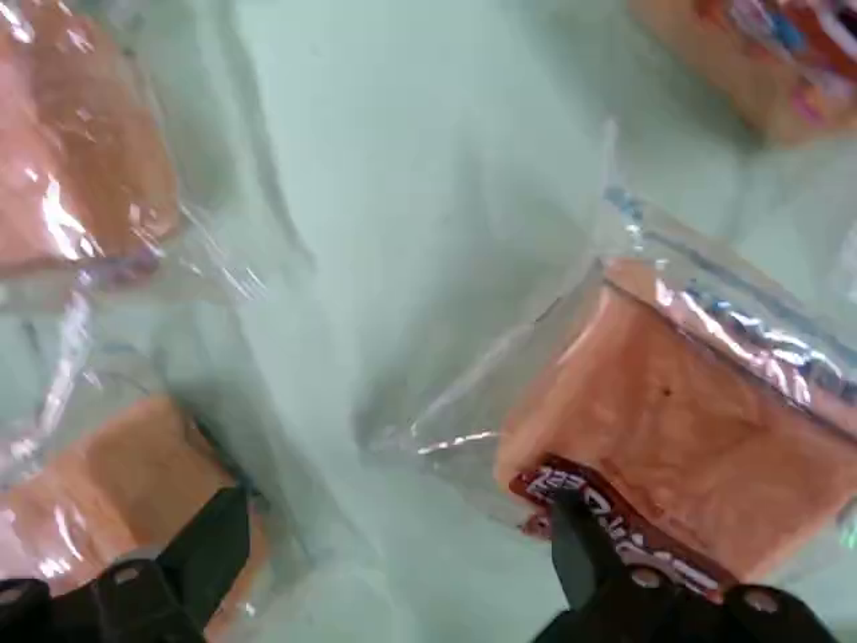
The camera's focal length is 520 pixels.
[request] In order to align with the golden-brown bread packs near (696, 457), should the arm translate left or right?
[reply] right
[request] The gripper tips — how far from the smooth matt mint-green plastic tray near (403, 201), in centimetres? Leave out the unit.
[reply] 9
[request] Depth estimate for the golden-brown bread packs near (696, 457), please. Give it in centimetres. Leave out the unit.
[reply] 12
